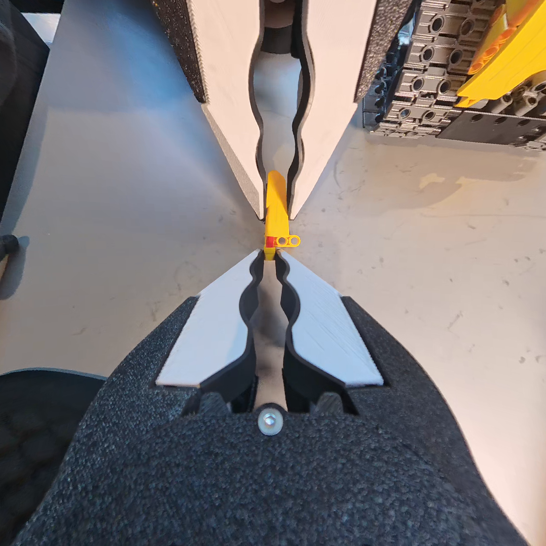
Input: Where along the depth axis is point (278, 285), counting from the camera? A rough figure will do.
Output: Around 6 inches
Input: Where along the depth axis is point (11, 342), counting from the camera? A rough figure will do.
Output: Around 5 inches
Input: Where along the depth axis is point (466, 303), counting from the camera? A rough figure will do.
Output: Around 6 inches
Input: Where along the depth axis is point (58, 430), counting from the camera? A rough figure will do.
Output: Around 5 inches
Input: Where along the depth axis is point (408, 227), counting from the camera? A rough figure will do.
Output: Around 7 inches
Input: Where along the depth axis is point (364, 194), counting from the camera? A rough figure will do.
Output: Around 7 inches
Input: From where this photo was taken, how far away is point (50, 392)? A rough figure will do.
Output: Around 5 inches
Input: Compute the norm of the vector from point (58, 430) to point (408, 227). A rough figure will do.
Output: Around 10 inches
